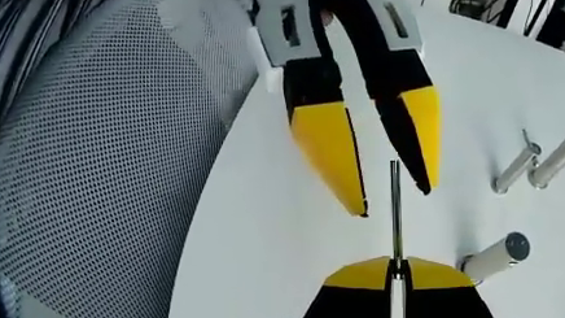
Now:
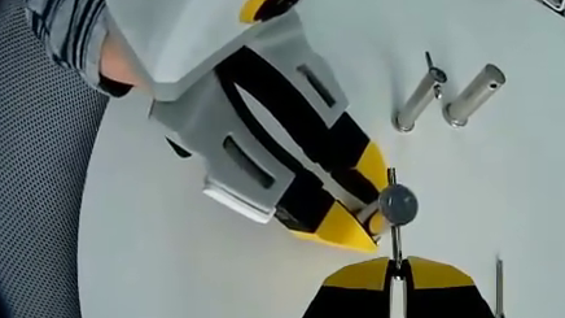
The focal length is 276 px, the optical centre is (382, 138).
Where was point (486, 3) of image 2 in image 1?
[551, 73]
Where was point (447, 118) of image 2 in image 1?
[532, 182]
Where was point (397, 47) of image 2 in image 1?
[487, 121]
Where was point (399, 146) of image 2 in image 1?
[496, 205]
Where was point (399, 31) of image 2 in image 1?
[487, 106]
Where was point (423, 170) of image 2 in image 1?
[516, 227]
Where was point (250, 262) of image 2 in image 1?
hidden
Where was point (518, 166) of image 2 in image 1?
out of view
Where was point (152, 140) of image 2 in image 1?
[274, 190]
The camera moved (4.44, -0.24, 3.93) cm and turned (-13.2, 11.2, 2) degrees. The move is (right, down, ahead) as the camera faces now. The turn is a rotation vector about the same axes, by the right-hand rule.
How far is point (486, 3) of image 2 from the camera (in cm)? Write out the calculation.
Same point in image 1: (551, 73)
Lens distortion: too large to triangulate
Depth by eye ≈ 40.7 cm
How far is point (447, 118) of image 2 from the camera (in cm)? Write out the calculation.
Same point in image 1: (532, 182)
Lens distortion: too large to triangulate
Depth by eye ≈ 24.1 cm
